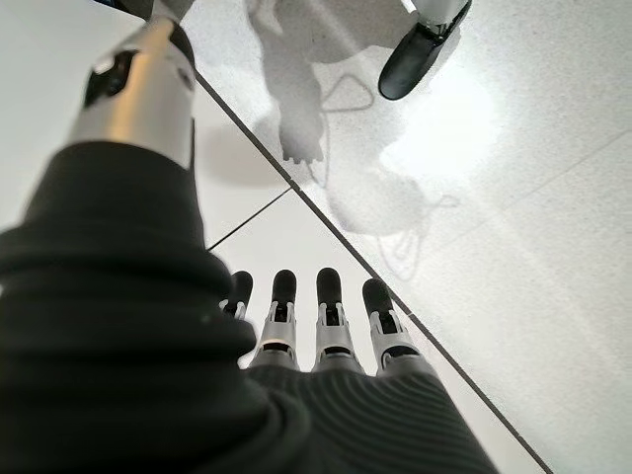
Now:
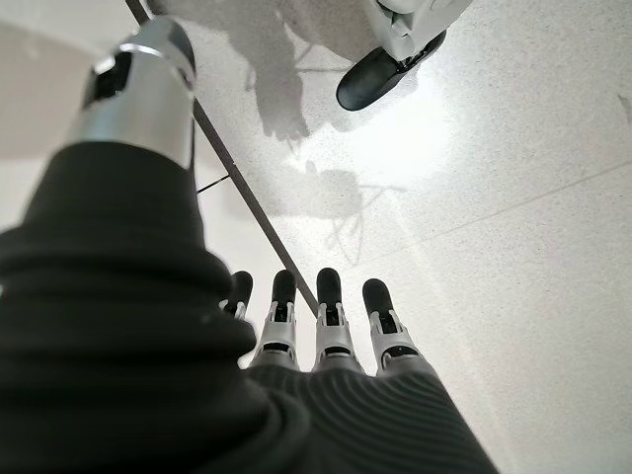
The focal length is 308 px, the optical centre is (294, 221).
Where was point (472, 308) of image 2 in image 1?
[584, 270]
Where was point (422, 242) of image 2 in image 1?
[504, 210]
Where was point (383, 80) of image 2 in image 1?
[422, 59]
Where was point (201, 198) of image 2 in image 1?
[276, 207]
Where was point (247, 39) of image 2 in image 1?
[284, 65]
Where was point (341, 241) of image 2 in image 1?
[414, 229]
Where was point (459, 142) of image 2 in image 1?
[518, 97]
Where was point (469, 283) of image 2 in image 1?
[573, 244]
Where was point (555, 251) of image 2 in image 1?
out of view
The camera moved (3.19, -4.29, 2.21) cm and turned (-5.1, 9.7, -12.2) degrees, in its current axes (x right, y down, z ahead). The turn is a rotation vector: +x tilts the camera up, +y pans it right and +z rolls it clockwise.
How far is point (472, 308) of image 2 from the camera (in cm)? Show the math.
In image 1: (584, 270)
Lens distortion: too large to triangulate
Estimated depth ~ 61.3 cm
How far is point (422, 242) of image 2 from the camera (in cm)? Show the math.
In image 1: (504, 210)
Lens distortion: small
Without the rotation = (504, 210) rotated by (5.1, -9.7, 12.2) degrees = (436, 220)
Parallax in y = 220 - 242 = -22 px
Pixels from centre = 220 - 221 = -1 px
Depth = (focal length * move down - pixels from centre * move ahead) / parallax = (308 * (-4.29) - (-1) * 2.21) / (-22) = (-1321.32 - (-2.21)) / (-22) = -1319.11 / (-22) = 60.0 cm
